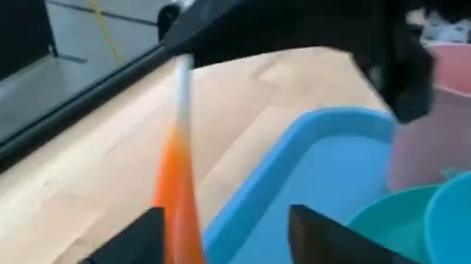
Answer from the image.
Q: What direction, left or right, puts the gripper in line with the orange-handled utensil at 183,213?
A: In the photo, the orange-handled utensil at 183,213 is found to the left of the gripper.
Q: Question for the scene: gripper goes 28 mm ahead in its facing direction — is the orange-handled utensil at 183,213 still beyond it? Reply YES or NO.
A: NO
